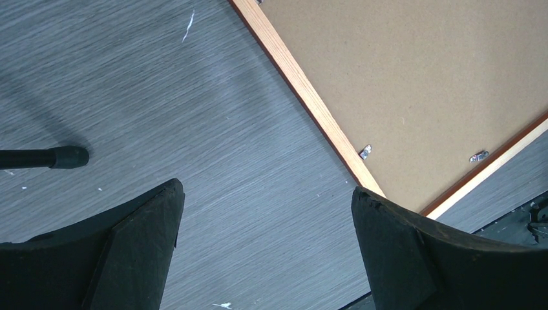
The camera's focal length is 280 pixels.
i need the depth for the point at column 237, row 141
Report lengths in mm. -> Around 263 millimetres.
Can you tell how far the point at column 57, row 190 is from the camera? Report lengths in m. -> The depth is 0.24 metres.
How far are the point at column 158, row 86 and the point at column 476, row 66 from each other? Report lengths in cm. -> They're about 32 centimetres apart.
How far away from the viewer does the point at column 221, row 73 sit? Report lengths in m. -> That's 0.24 metres.
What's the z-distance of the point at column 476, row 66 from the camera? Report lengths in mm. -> That's 289 millimetres.
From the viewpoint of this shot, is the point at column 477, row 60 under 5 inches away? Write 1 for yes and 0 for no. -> 0
